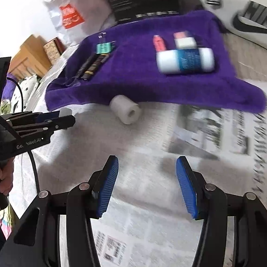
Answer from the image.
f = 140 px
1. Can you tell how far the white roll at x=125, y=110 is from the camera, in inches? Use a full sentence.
The depth of the white roll at x=125, y=110 is 7.0in.
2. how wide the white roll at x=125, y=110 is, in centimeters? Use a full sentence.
From the image, the width of the white roll at x=125, y=110 is estimated at 2.9cm.
